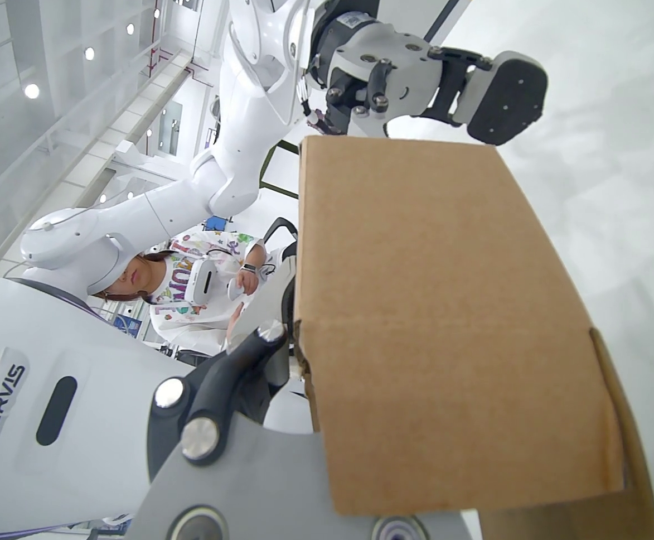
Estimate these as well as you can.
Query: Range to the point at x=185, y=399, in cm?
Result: 6.8 centimetres
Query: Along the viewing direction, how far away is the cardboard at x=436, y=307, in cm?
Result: 6.9 centimetres
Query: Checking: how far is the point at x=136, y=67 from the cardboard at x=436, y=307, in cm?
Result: 755.2 centimetres
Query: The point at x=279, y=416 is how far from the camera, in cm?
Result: 49.7 centimetres
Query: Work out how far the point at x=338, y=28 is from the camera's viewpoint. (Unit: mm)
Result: 178 millimetres
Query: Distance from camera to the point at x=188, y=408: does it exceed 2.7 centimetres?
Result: yep
